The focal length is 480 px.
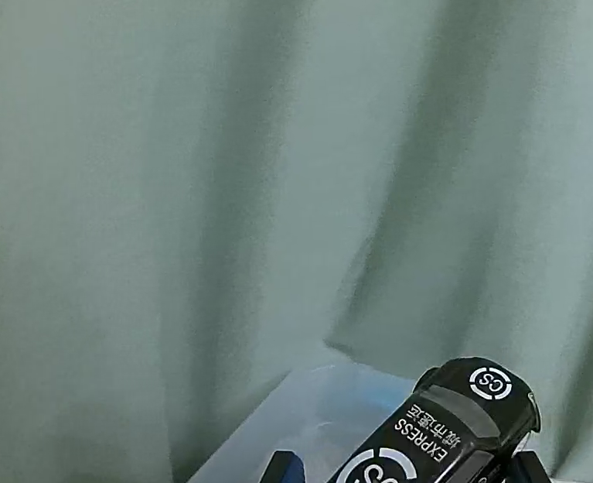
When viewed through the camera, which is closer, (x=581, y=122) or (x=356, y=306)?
(x=581, y=122)

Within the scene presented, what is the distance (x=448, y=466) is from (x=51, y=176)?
0.977 feet

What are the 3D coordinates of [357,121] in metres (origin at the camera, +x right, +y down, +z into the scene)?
(0.050, -0.108, 0.412)

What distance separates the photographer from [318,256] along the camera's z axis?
1.467 feet

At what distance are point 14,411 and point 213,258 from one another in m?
0.224

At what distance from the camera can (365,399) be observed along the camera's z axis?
399mm

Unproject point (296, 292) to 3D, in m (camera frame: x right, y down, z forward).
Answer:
(0.000, 0.049, 0.451)

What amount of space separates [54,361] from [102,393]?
0.200 feet

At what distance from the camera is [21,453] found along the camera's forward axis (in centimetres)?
28.8

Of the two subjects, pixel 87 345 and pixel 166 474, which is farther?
pixel 166 474

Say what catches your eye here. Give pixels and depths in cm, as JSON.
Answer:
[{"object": "pale green curtain", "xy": [326, 118], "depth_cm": 40.6}, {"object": "black toy car", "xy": [415, 482], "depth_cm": 8.9}]

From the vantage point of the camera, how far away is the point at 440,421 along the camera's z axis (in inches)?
3.90

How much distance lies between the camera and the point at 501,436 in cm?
9.1

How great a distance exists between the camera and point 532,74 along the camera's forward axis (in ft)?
1.110

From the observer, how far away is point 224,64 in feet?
1.267

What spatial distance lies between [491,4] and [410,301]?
0.293 meters

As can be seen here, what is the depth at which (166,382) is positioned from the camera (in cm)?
42.8

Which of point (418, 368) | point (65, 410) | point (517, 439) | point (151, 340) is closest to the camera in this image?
point (517, 439)
